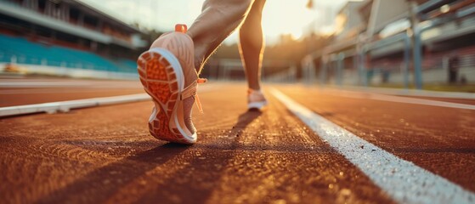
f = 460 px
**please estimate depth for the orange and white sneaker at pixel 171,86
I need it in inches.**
Estimated at 37.6 in.

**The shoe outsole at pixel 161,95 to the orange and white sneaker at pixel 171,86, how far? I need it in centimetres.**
approx 2.9 cm

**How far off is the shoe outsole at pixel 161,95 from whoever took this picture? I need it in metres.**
0.960 m, roughly.

